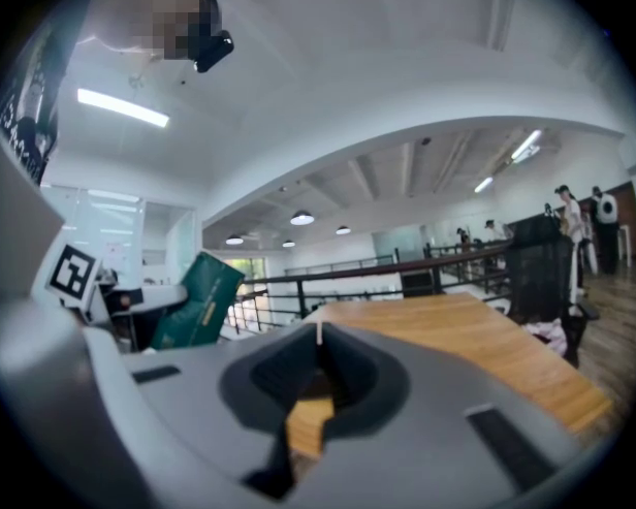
What depth does the camera see pixel (212,207) at?
1: 1.28 meters 2: 2.48 meters
2
Tell me how far into the scene the packet at (195,300) sits, measured from the camera.
1: 0.12 meters 2: 0.18 meters
2
How far back from pixel (452,203) is pixel (271,262) along the optical axis?
1: 1.41 meters 2: 4.36 meters 3: 7.66 meters 4: 2.48 meters
4
what is distance of pixel (209,219) to the camera
1: 0.97 meters 2: 1.57 meters 3: 2.54 meters
3
